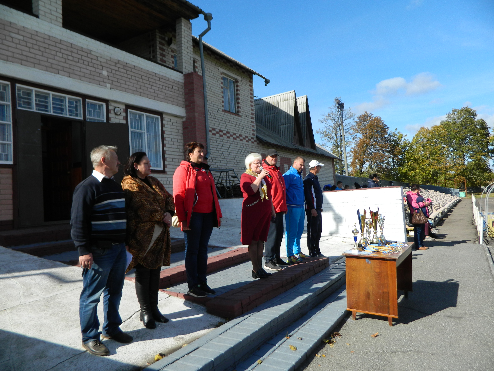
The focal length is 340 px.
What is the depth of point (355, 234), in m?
5.105
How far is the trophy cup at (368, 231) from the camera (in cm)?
490.6
